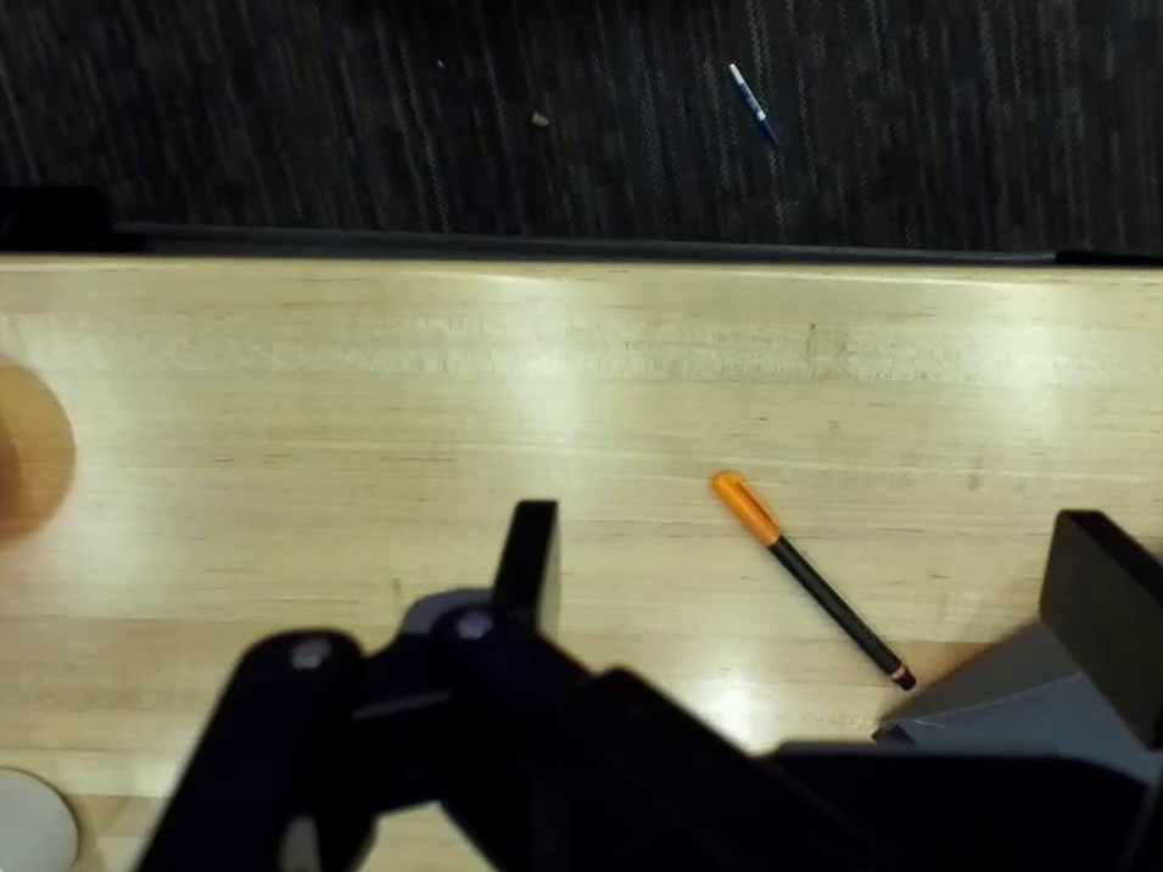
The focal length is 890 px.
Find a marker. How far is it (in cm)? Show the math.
Pixel: (816, 586)
Endpoints: (717, 472), (907, 691)
Size in pixels = √((907 - 717)² + (691 - 472)²) = 290 px
Real size ≈ 14.7 cm
Distance from the camera = focal length × real size / size in pixels = 890 × 14.7 / 290 = 45.1 cm
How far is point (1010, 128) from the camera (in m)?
1.193
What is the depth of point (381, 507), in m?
0.441
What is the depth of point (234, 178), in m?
1.251
